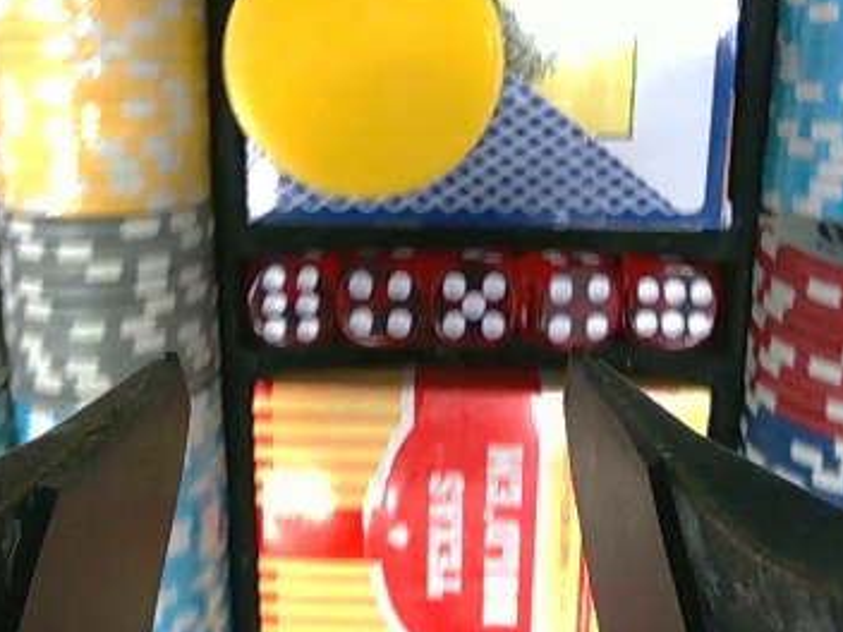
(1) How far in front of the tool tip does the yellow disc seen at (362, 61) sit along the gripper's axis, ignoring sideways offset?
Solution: About 0.055 m.
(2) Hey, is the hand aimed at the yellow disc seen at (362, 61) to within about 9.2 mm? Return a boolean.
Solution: False
